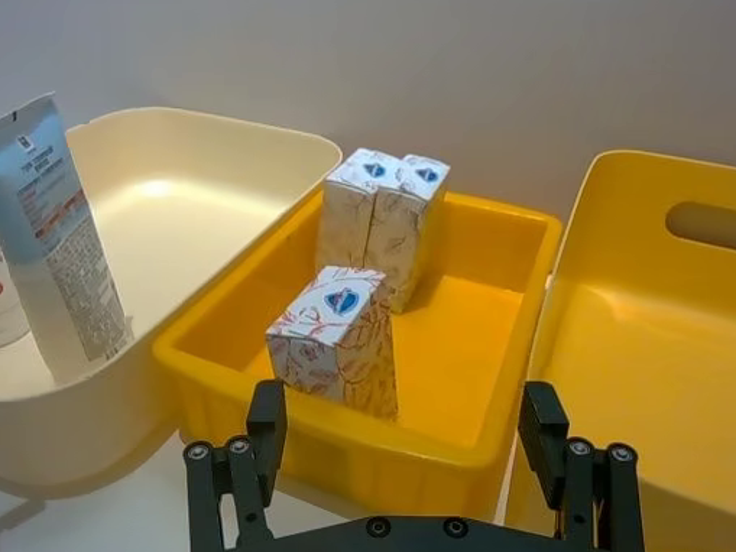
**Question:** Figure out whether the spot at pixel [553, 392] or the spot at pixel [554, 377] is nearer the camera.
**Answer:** the spot at pixel [553, 392]

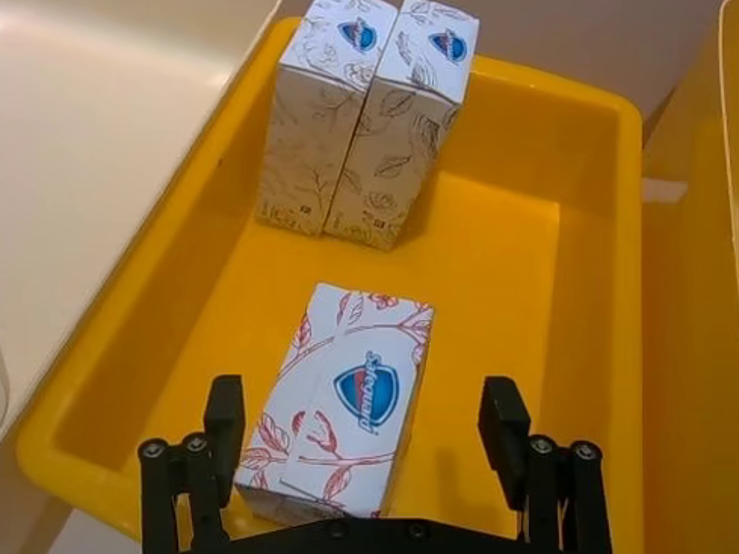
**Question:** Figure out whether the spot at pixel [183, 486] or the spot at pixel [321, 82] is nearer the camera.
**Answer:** the spot at pixel [183, 486]

